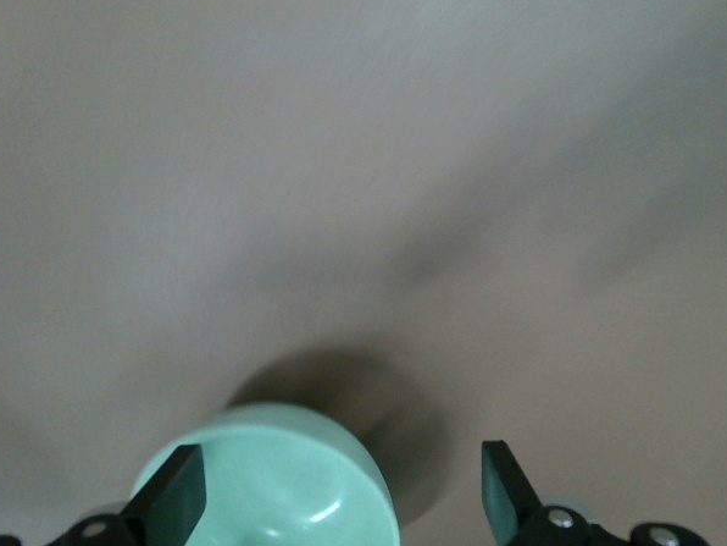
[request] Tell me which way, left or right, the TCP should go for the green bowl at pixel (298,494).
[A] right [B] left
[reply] B
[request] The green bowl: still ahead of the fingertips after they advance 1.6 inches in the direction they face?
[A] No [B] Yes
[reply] B
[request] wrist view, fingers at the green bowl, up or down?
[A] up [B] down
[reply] B
